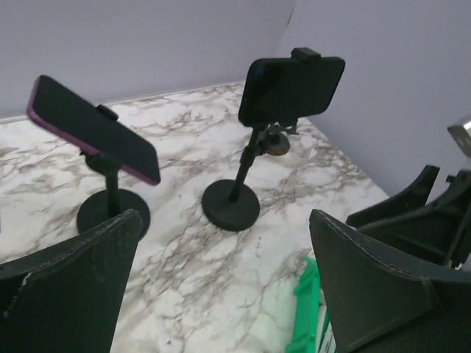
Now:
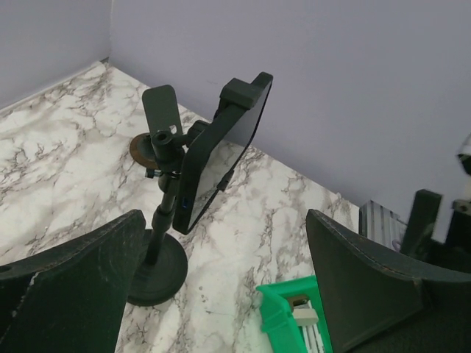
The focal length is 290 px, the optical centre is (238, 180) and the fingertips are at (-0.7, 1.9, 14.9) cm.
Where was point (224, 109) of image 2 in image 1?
[290, 58]
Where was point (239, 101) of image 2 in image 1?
[301, 56]
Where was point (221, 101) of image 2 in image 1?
[292, 56]
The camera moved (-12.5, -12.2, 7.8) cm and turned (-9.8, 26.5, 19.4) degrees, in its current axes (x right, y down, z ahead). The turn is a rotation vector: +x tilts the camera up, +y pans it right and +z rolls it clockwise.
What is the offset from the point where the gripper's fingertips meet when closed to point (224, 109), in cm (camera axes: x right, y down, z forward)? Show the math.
Match in image 1: (290, 58)
Lens distortion: small
Corrected for the turn = (290, 58) rotated by (9.8, -26.5, -19.4) degrees = (92, -3)
Parallax in x = 92 - 224 = -132 px
Pixels from centre = 92 - 238 = -146 px
Depth = (focal length * move right - pixels from centre * move ahead) / parallax = (290 * (-12.5) - (-146) * 7.8) / (-132) = (-3625 - (-1138.8)) / (-132) = -2486.2 / (-132) = 18.8 cm
Right of the camera = (x - centre x) * depth / focal length = (224 - 238) * 18.8 / 290 = -0.9 cm
Down from the camera = (y - centre y) * depth / focal length = (109 - 180) * 18.8 / 290 = -4.6 cm
Offset = (right, down, depth) - fingertips = (-0.9, -4.6, 18.8) - (-0.7, 1.9, 14.9) = (-0.2, -6.5, 3.9) cm
Is that point where the fingertips would close? no
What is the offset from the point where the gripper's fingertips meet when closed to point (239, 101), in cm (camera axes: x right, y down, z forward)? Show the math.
Match in image 1: (301, 56)
Lens distortion: small
Corrected for the turn = (301, 56) rotated by (9.8, -26.5, -19.4) degrees = (104, -7)
Parallax in x = 104 - 239 = -135 px
Pixels from centre = 104 - 238 = -134 px
Depth = (focal length * move right - pixels from centre * move ahead) / parallax = (290 * (-12.5) - (-134) * 7.8) / (-135) = (-3625 - (-1045.2)) / (-135) = -2579.8 / (-135) = 19.1 cm
Right of the camera = (x - centre x) * depth / focal length = (239 - 238) * 19.1 / 290 = 0.1 cm
Down from the camera = (y - centre y) * depth / focal length = (101 - 180) * 19.1 / 290 = -5.2 cm
Offset = (right, down, depth) - fingertips = (0.1, -5.2, 19.1) - (-0.7, 1.9, 14.9) = (0.8, -7.1, 4.2) cm
Is that point where the fingertips would close? no
